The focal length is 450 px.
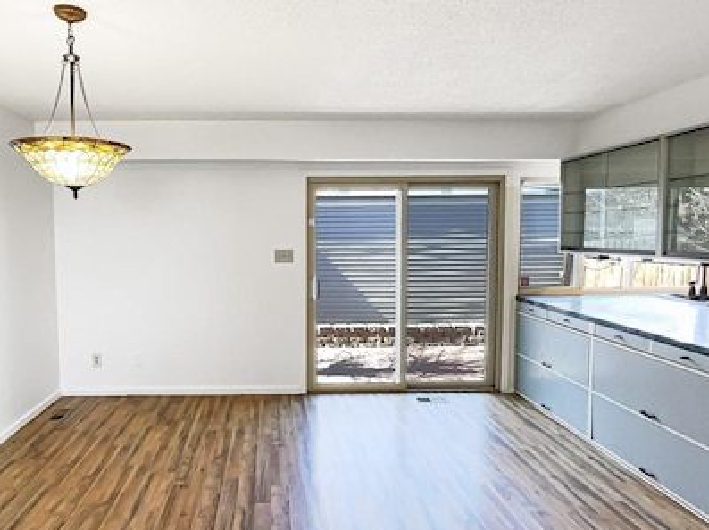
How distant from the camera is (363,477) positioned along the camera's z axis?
2.91 metres

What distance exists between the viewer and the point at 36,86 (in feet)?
8.31

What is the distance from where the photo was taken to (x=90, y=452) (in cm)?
291

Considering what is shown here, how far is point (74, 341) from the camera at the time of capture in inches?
151

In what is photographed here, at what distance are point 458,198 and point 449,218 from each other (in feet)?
0.66

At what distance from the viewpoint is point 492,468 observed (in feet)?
10.4

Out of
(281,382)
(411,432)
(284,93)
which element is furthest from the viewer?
(281,382)

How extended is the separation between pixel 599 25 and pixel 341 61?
118 cm

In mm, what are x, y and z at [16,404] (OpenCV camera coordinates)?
(-2674, 1108, 3101)

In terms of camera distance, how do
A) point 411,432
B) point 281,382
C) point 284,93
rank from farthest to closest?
1. point 281,382
2. point 411,432
3. point 284,93

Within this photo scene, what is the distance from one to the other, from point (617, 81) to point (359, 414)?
9.85ft

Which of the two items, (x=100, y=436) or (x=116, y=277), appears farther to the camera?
(x=116, y=277)

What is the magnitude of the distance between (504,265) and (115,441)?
373cm

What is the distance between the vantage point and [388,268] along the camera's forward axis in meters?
4.47

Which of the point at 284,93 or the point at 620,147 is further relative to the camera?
the point at 620,147

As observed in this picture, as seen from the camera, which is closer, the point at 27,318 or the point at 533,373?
the point at 27,318

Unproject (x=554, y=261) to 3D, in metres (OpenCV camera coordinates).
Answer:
(1.81, -0.04, 4.69)

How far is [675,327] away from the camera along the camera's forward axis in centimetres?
323

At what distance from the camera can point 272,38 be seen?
2.11 metres

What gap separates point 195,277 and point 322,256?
123 centimetres

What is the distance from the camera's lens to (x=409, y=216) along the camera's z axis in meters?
4.46

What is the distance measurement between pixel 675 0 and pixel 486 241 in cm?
268

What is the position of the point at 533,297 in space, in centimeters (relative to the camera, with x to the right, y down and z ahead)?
(153, 28, 443)
